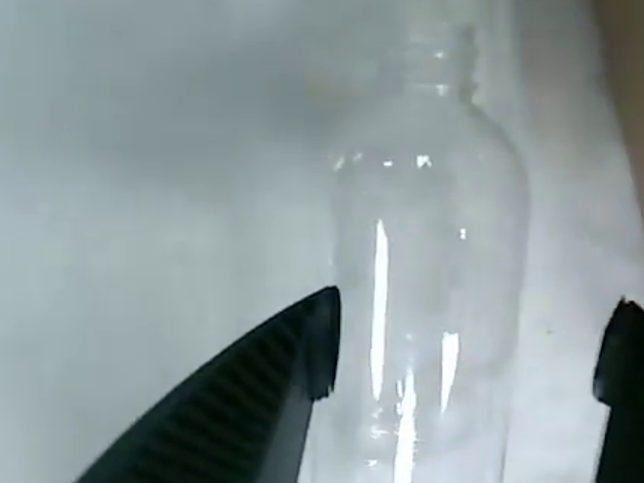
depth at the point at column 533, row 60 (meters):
0.139
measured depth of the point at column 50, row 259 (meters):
0.153
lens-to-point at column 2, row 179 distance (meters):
0.148
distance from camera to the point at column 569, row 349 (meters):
0.159
